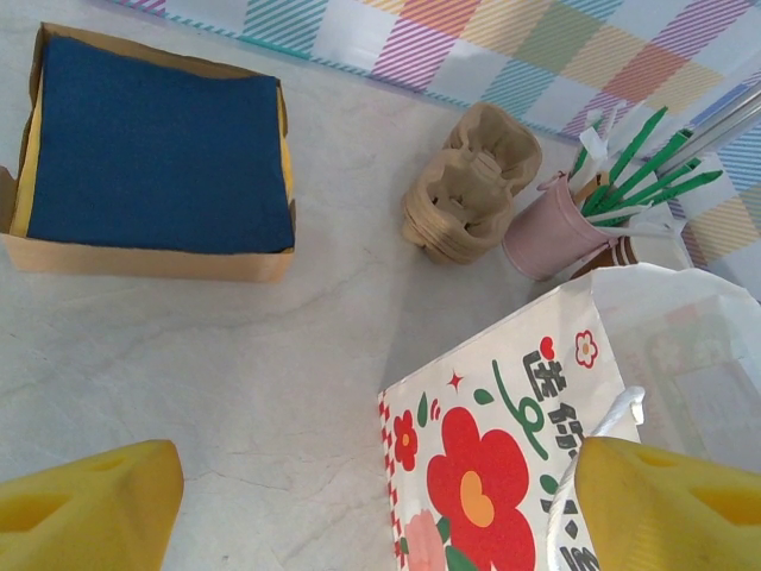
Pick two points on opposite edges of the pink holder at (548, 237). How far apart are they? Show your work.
Physical size ≈ 8.2 cm
Opposite edges: (529, 206), (572, 262)
Apparent size = √((572 − 529)² + (262 − 206)²) = 71 px
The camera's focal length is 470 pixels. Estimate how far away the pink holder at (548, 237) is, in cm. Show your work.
Depth = focal length × physical size / apparent size = 470 × 8.2 / 71 = 54.3 cm
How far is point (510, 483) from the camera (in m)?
0.262
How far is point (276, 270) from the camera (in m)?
0.417
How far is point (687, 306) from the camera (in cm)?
26.7
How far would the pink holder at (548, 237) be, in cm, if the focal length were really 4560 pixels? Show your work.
Depth = focal length × physical size / apparent size = 4560 × 8.2 / 71 = 526.6 cm
